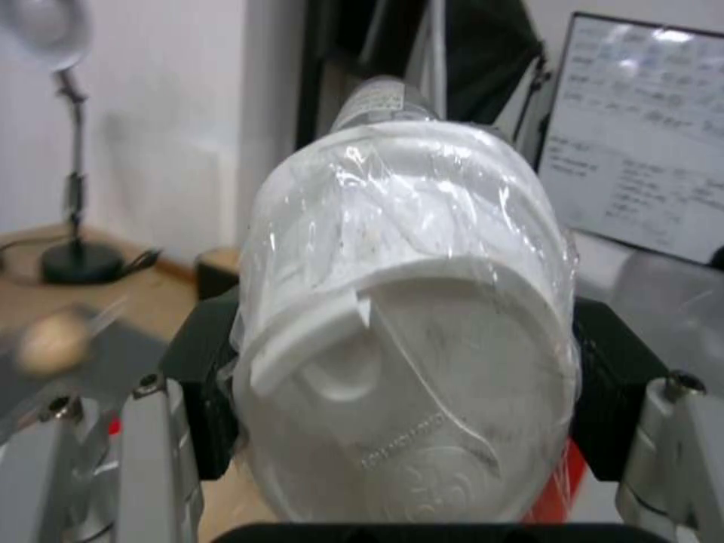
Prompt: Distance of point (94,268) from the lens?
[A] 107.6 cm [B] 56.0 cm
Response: [B] 56.0 cm

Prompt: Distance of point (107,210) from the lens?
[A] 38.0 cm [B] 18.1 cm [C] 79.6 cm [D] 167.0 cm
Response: [C] 79.6 cm

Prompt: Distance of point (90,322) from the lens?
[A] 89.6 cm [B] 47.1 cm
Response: [B] 47.1 cm

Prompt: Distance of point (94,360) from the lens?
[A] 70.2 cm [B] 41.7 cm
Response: [B] 41.7 cm

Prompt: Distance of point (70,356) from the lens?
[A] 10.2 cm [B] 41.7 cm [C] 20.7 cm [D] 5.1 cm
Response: [B] 41.7 cm

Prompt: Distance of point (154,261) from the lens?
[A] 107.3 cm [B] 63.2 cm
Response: [B] 63.2 cm

